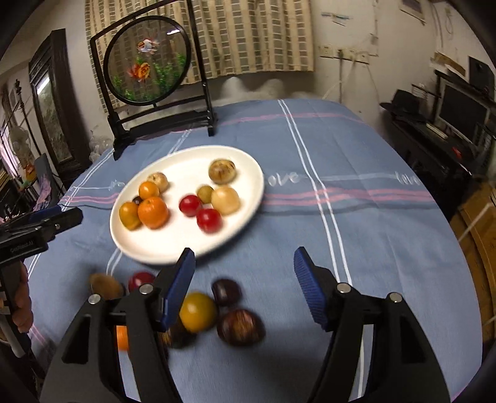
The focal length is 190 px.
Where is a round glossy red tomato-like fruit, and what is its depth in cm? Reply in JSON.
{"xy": [209, 220], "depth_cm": 22.9}
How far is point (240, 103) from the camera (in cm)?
65.7
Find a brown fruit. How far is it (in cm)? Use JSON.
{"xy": [240, 328], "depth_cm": 14.1}
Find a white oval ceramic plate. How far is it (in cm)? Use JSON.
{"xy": [185, 168], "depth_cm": 35.8}
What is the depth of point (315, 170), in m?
0.304
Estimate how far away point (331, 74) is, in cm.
87.5
